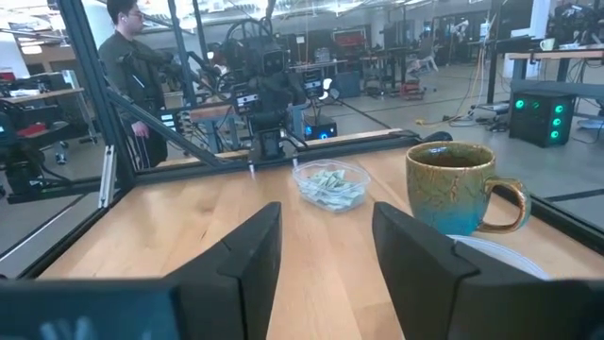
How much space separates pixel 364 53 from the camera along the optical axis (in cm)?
467.7

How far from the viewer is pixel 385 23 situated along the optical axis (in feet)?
14.910

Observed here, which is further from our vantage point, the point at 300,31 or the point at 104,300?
the point at 300,31

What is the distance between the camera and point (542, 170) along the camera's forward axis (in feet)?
7.803

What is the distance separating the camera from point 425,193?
37.6cm

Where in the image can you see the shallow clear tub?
[329,184]

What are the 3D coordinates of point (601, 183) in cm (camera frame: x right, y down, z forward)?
(206.6, 10.2, 207.9)

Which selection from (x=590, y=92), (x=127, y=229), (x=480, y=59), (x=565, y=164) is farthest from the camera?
(x=480, y=59)

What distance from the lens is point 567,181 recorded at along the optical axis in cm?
215.1

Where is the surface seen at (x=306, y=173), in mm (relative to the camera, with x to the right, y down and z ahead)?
(17, 10, 709)

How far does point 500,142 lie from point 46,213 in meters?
4.558

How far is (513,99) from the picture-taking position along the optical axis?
10.398 ft

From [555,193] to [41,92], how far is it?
6.065m

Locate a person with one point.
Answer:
[131, 76]

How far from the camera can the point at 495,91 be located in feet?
13.895

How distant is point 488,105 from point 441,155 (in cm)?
424.1

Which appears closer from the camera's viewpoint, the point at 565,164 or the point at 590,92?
the point at 565,164

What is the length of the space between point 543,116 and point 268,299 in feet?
12.027

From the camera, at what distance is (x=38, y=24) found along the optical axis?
4.028 meters
